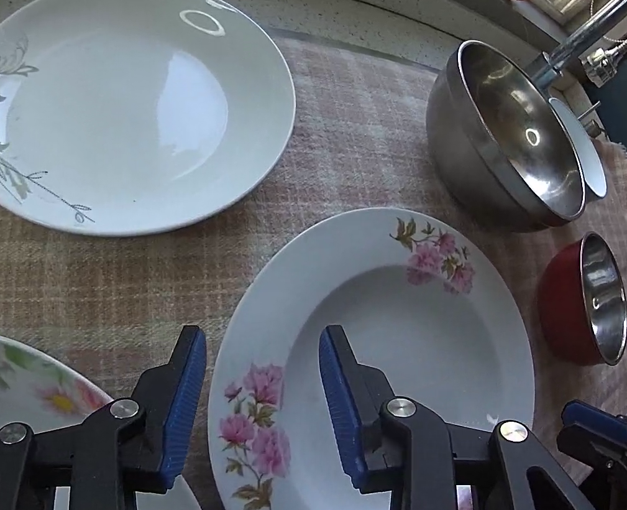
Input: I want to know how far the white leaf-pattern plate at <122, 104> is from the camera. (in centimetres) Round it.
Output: 18 centimetres
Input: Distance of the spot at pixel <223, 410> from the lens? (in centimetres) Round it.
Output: 13 centimetres
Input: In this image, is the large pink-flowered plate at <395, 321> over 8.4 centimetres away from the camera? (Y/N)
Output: Y
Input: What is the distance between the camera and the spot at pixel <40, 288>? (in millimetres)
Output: 134 millimetres
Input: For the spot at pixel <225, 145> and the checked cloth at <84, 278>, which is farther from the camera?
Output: the spot at pixel <225, 145>
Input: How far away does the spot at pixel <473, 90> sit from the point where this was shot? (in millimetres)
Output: 243 millimetres
